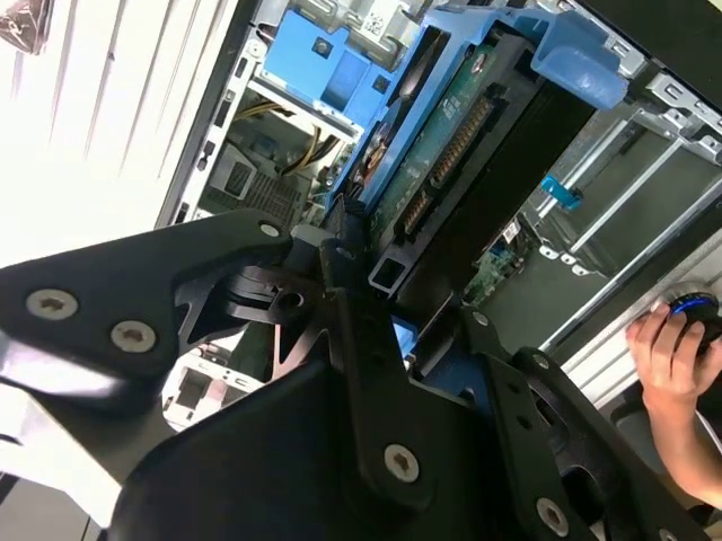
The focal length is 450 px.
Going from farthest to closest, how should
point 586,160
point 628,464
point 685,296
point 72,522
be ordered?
1. point 72,522
2. point 685,296
3. point 586,160
4. point 628,464

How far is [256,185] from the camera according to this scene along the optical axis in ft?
1.38

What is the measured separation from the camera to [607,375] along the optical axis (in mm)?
644

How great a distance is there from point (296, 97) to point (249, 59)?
3.6 cm

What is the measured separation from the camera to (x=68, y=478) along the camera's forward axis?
0.209ft

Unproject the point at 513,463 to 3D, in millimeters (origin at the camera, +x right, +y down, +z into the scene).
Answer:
(26, 32, 74)

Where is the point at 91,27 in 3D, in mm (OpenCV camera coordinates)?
(-255, -231, 423)

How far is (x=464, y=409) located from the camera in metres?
0.09

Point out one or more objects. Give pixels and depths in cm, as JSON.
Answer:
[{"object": "disk", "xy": [451, 147], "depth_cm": 11.0}]

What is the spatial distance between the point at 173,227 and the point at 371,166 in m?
0.10

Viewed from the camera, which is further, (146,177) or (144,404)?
(146,177)

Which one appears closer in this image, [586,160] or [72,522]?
[586,160]

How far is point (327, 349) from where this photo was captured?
0.09 m

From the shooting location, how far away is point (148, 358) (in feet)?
0.21

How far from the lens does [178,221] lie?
0.34m

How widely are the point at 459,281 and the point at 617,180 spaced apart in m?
0.40

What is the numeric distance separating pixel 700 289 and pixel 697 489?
0.39m

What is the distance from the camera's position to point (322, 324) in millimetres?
96
